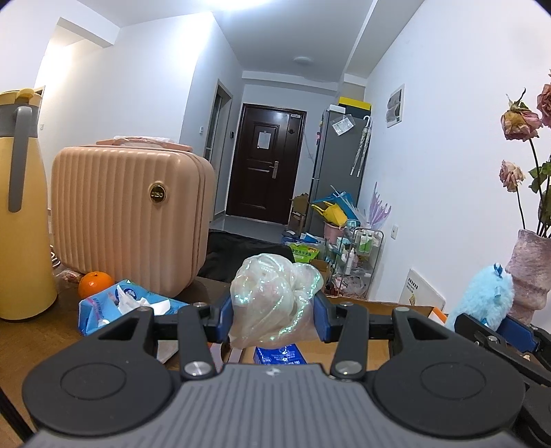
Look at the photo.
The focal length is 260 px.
the orange fruit located at (95, 283) depth (from camera):
30 centimetres
the ribbed peach-pink suitcase located at (132, 220) distance from the orange fruit located at (95, 283):
11 centimetres
farther of the ribbed peach-pink suitcase located at (132, 220) and pixel (383, 141):
pixel (383, 141)
pixel (336, 207) depth (from camera):
252 centimetres
pixel (315, 255) or pixel (143, 325) in front:
pixel (143, 325)
distance to pixel (227, 20) minus distance to pixel (157, 311):
200 centimetres
lens-to-pixel (269, 282) distance:
13 centimetres
